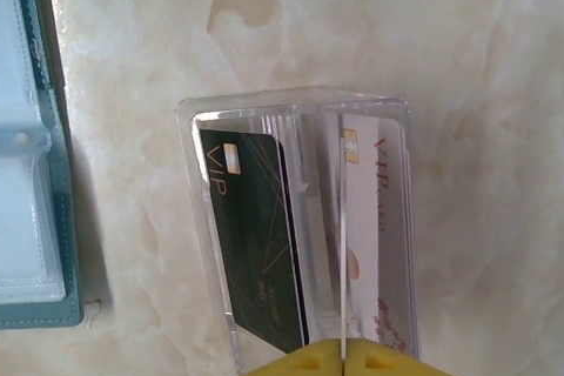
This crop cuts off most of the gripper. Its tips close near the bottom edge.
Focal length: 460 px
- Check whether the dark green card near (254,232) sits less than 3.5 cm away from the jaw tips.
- no
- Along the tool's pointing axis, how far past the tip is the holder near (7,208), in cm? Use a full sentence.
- The approach depth from the fingertips to the holder near (7,208) is about 8.8 cm.
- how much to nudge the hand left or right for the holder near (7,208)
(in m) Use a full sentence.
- I need to move sideways to line up with the holder near (7,208), and the move is 0.129 m left.
